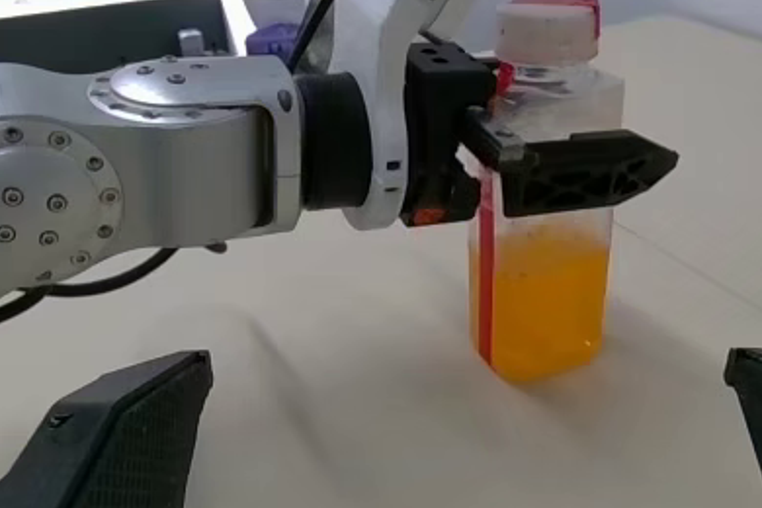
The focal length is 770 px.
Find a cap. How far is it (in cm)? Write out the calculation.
Pixel: (544, 28)
Endpoints: (499, 30), (598, 30)
Size in pixels = 598 - 499 = 99 px
Actual size: about 3.7 cm
Depth = focal length * actual size / size in pixels = 770 * 3.7 / 99 = 28.8 cm
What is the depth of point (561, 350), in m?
0.349
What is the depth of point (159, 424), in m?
0.083
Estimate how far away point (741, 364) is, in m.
0.101
